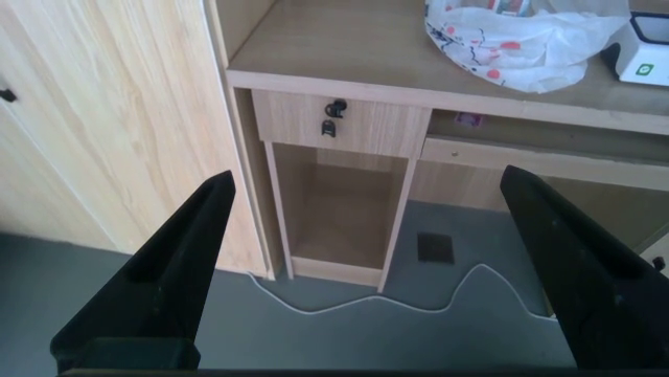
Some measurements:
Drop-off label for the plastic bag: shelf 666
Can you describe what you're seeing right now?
I'm looking down at a light wood desk with a small drawer above an open compartment, a white patterned plastic bag on the desktop, and a white cord running across the grey floor.
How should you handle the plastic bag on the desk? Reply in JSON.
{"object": "white patterned plastic bag", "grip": "pinch the gathered plastic gently but firmly", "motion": "lift slowly and keep it upright", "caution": "the bag is thin and may tear, and its contents may shift"}
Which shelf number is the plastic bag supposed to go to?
The plastic bag should go to shelf 666.
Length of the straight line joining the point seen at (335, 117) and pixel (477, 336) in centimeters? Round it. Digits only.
75
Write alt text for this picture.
A gripper's black fingers frame a light wood desk with a plastic bag on top and a white cord on the floor below.
